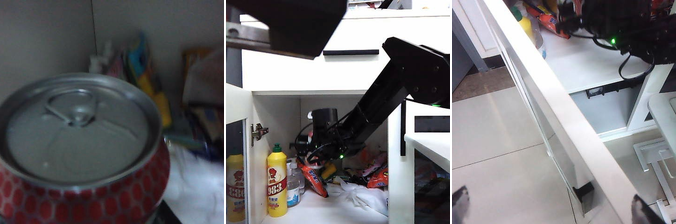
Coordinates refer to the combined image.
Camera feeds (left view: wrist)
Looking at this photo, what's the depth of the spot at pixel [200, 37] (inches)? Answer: The camera is 19.3 inches from the spot at pixel [200, 37].
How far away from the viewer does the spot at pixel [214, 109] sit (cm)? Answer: 50.3 centimetres, roughly.
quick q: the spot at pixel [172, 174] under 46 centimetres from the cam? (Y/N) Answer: Y
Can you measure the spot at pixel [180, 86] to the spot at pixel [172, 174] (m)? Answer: Approximately 0.277 metres.
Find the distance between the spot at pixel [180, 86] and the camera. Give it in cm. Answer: Roughly 56.7 centimetres.
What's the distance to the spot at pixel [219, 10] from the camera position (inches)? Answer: I'd estimate 17.8 inches.
